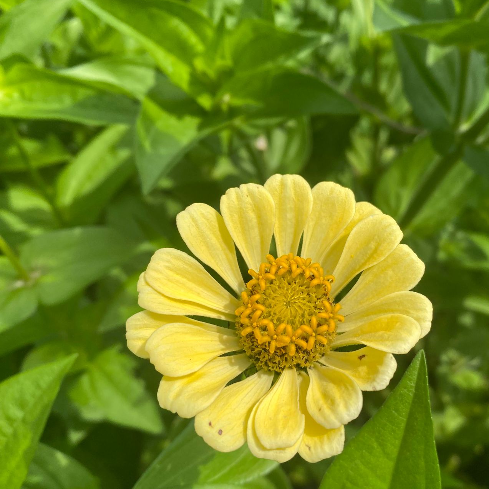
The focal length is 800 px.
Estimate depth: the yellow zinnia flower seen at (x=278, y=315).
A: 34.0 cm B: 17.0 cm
B
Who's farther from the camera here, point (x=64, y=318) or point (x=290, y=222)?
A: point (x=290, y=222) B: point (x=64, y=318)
B
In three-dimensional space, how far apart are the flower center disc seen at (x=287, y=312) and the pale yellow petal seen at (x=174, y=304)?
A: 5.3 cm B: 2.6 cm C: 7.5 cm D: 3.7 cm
B
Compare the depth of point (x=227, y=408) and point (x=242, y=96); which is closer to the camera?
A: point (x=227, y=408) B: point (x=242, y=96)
A
